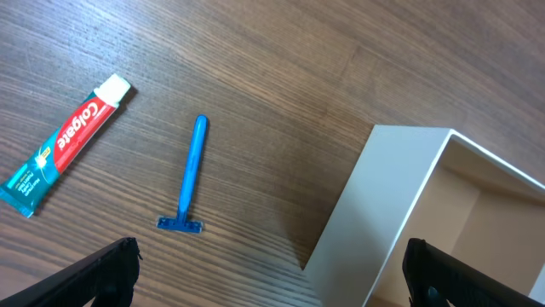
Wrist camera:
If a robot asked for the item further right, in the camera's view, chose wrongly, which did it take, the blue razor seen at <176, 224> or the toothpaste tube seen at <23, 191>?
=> the toothpaste tube
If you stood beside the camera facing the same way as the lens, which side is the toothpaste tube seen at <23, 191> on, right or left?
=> left
